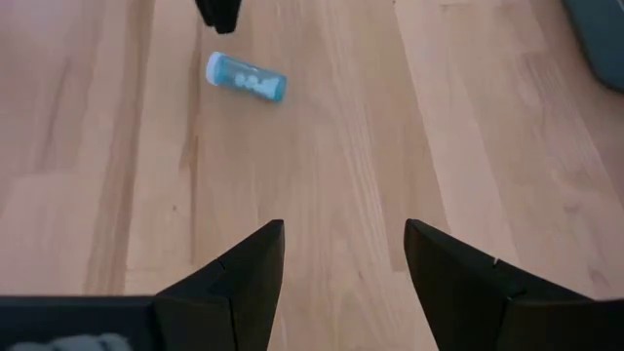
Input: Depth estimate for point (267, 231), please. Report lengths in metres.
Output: Somewhere near 0.095 metres.
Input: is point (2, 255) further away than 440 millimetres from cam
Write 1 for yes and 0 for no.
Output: 0
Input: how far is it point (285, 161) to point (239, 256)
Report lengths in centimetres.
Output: The distance is about 17.8 centimetres.
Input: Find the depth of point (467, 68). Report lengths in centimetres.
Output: About 28.7 centimetres from the camera.
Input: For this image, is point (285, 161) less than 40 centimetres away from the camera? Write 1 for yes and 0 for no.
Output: 1
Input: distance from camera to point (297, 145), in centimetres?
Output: About 25.6 centimetres from the camera.
